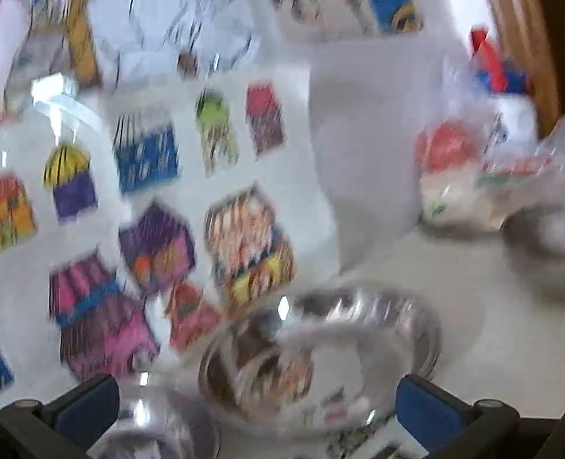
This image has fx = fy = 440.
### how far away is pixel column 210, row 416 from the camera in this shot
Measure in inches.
approx. 9.8 inches

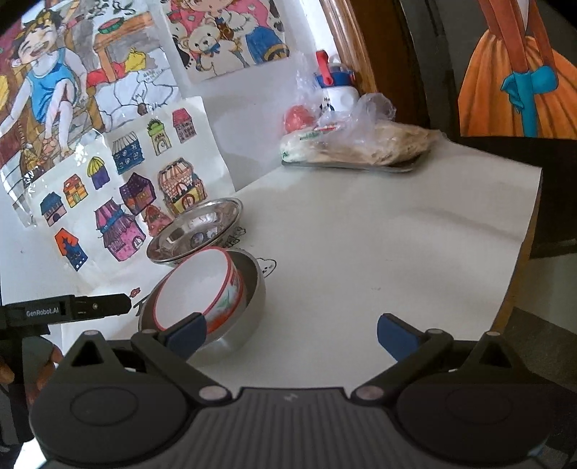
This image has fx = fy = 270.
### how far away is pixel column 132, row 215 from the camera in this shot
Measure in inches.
approx. 16.6 inches

